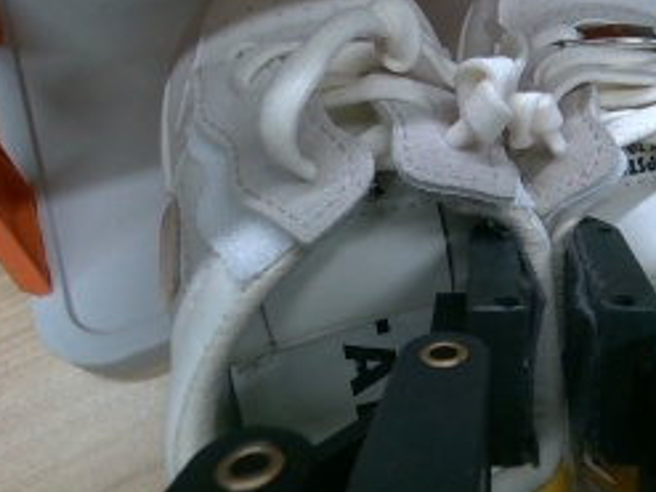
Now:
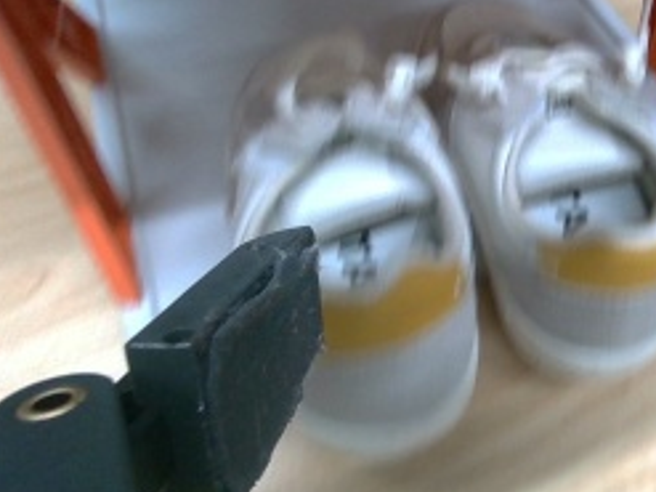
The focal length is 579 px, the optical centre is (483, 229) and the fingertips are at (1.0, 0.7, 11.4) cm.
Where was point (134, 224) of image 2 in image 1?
[41, 203]
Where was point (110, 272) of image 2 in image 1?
[11, 264]
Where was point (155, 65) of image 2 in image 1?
[62, 17]
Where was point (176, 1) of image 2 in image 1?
out of view
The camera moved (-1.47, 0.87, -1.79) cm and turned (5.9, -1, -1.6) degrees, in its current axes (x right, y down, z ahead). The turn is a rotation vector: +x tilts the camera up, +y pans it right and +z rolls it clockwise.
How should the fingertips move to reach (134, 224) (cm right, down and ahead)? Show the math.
Match in image 1: (41, 203)
Lens distortion: small
Corrected for the turn = (41, 203) rotated by (-5.9, 1, 1.6) degrees = (57, 251)
Shift in x = 57 - 134 = -77 px
Pixels from centre = 57 - 483 = -426 px
Depth = (focal length * move right - pixels from centre * move ahead) / shift = (579 * (-1.47) - (-426) * (-1.79)) / (-77) = (-851.13 - 762.54) / (-77) = -1613.67 / (-77) = 21.0 cm
Right of the camera = (x - centre x) * depth / focal length = (134 - 483) * 21.0 / 579 = -12.7 cm
Down from the camera = (y - centre y) * depth / focal length = (224 - 229) * 21.0 / 579 = -0.2 cm
From the fingertips = (right, down, depth) - fingertips = (-12.7, -0.2, 21.0) - (1.0, 0.7, 11.4) = (-13.7, -0.9, 9.6) cm
Between the fingers? no
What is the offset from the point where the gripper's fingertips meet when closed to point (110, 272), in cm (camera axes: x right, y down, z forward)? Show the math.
Match in image 1: (11, 264)
Lens distortion: small
Corrected for the turn = (11, 264) rotated by (-5.9, 1, 1.6) degrees = (21, 310)
Shift in x = 21 - 110 = -89 px
Pixels from centre = 21 - 483 = -462 px
Depth = (focal length * move right - pixels from centre * move ahead) / shift = (579 * (-1.47) - (-462) * (-1.79)) / (-89) = (-851.13 - 826.98) / (-89) = -1678.11 / (-89) = 18.9 cm
Right of the camera = (x - centre x) * depth / focal length = (110 - 483) * 18.9 / 579 = -12.2 cm
Down from the camera = (y - centre y) * depth / focal length = (272 - 229) * 18.9 / 579 = 1.4 cm
From the fingertips = (right, down, depth) - fingertips = (-12.2, 1.4, 18.9) - (1.0, 0.7, 11.4) = (-13.2, 0.7, 7.5) cm
Between the fingers? no
